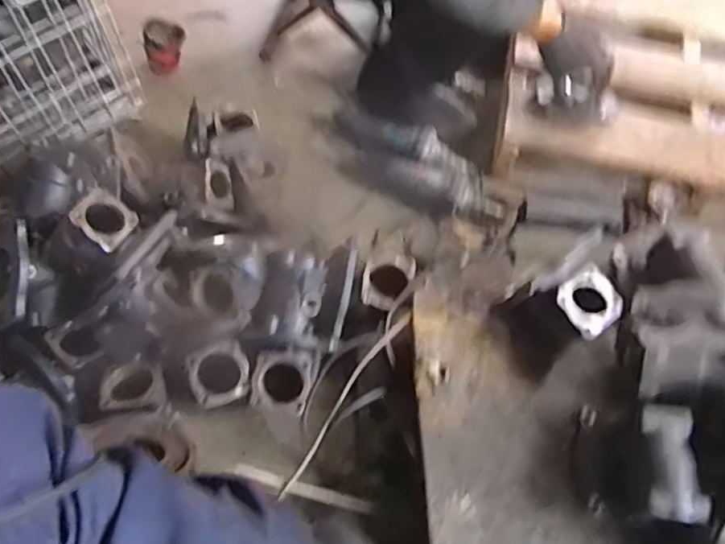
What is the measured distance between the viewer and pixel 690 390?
75.9cm

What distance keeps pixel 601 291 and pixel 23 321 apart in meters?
0.802

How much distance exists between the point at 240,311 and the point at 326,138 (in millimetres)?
464

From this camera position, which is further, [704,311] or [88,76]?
[88,76]

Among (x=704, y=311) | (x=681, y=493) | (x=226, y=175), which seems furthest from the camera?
(x=226, y=175)

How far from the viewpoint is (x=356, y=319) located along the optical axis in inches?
34.98

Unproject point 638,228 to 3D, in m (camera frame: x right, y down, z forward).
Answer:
(0.509, -0.080, 1.111)

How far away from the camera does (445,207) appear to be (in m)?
1.115

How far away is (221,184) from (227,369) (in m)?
0.329

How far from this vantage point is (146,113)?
1210 millimetres

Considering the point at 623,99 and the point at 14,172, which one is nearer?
the point at 14,172

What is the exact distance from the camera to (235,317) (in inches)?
33.35

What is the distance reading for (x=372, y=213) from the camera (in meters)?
1.130

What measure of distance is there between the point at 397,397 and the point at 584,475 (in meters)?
0.268

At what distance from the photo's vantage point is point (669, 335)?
2.476ft

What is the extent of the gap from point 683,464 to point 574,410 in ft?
0.513

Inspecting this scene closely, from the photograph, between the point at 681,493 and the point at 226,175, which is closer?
the point at 681,493

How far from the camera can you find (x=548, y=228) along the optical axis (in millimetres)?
1150

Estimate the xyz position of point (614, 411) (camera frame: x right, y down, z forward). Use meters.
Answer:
(0.353, 0.196, 0.845)

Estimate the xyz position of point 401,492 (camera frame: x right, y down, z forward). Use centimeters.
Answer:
(5.5, 31.2, 85.4)

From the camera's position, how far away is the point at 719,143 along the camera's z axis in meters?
1.172

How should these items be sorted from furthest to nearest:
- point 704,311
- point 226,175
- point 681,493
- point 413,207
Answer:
point 413,207 → point 226,175 → point 704,311 → point 681,493

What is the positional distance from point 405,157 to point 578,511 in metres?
0.675
